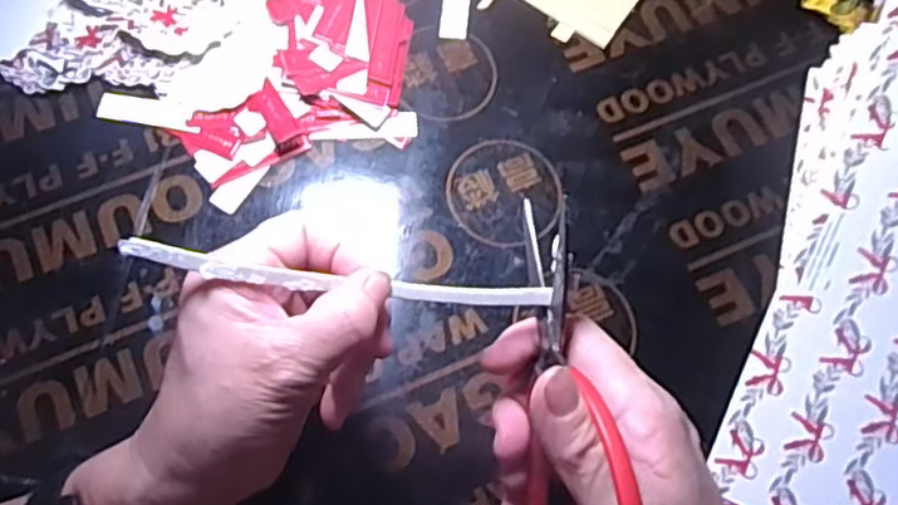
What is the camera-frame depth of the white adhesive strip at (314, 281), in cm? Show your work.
Edge pixels: (122, 254), (556, 303)
Actual size across the line of sight ≈ 16.5 cm
Apparent size = √((556 - 122)² + (303 - 254)²) = 437 px
Focal length ≈ 770 px
Depth = focal length · actual size / apparent size = 770 · 16.5 / 437 = 29.1 cm
